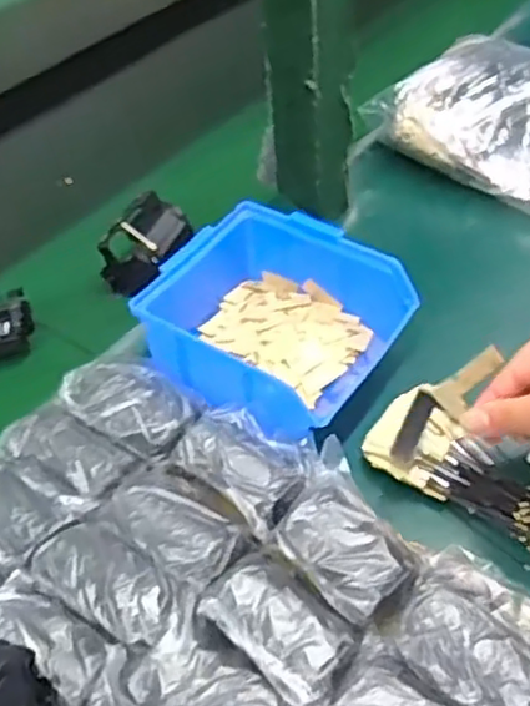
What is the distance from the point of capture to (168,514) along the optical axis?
16.01 inches

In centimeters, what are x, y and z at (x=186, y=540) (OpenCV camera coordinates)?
(-3.7, 9.0, 39.5)

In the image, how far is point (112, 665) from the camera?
0.357 metres

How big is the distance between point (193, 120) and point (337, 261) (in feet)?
1.731

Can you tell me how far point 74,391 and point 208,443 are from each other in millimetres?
88

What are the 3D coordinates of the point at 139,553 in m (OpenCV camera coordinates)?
(-0.059, 0.095, 0.391)

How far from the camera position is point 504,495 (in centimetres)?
44.9

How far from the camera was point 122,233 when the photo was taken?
0.579 m

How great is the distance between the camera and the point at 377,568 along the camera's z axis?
0.382 metres

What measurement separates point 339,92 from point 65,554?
13.86 inches

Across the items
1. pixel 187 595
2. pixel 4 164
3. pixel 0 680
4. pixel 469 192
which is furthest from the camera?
pixel 4 164

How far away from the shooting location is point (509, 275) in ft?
1.999

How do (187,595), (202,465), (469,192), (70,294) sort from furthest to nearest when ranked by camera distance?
(469,192), (70,294), (202,465), (187,595)

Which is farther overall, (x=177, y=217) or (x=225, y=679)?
(x=177, y=217)

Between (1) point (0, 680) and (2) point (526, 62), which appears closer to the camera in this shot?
(1) point (0, 680)

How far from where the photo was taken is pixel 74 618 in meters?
0.373

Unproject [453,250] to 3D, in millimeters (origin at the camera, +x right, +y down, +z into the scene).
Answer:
(147, -80, 626)

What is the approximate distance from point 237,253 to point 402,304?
0.401 feet

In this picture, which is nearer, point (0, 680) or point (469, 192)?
point (0, 680)

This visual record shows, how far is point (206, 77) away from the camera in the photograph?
0.953 m

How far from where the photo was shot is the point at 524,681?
1.126 ft

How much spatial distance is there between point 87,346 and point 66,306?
0.131 feet

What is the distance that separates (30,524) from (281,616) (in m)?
0.132
